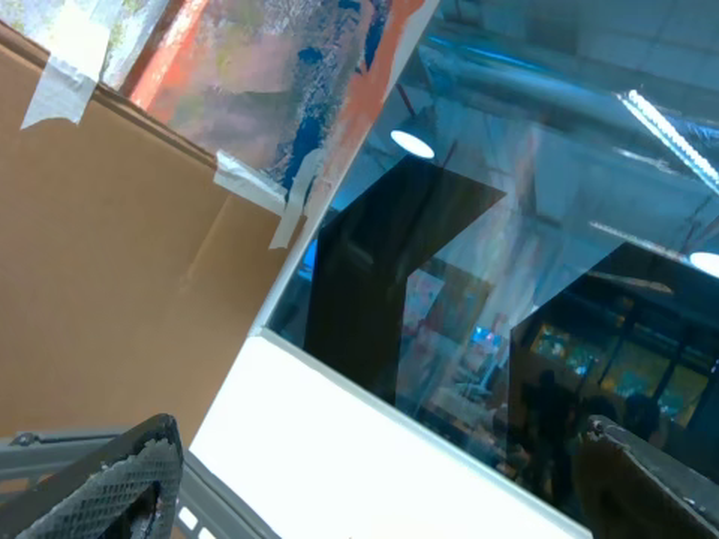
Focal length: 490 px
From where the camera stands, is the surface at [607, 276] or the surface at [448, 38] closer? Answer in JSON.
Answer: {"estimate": "surface at [607, 276]"}
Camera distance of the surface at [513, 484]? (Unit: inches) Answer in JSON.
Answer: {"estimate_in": 29.9}
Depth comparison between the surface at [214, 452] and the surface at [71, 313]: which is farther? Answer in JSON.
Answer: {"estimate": "surface at [214, 452]"}
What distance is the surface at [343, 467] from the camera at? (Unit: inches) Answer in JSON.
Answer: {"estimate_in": 33.1}
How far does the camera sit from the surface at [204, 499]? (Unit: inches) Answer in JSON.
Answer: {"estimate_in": 20.8}
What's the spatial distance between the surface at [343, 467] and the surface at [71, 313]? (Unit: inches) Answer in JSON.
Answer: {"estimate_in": 19.7}
